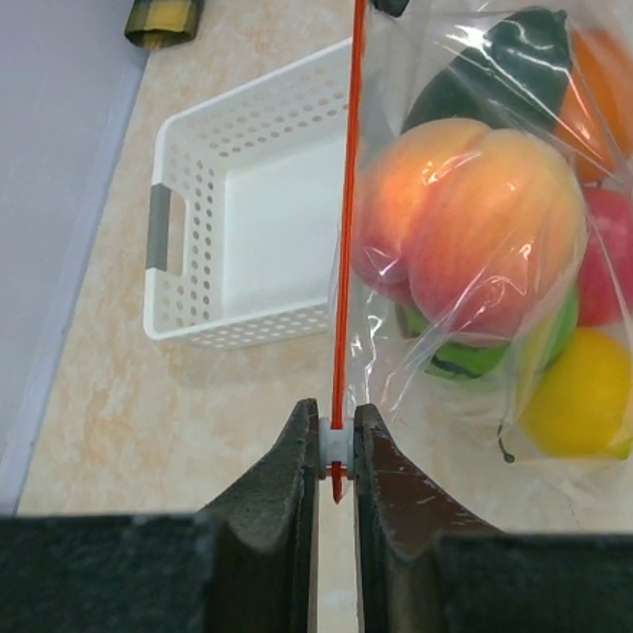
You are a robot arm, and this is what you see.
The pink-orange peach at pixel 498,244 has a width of 2.0 inches.
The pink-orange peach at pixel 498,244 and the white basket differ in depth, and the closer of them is the pink-orange peach.
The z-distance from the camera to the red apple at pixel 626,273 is 9.4 inches.
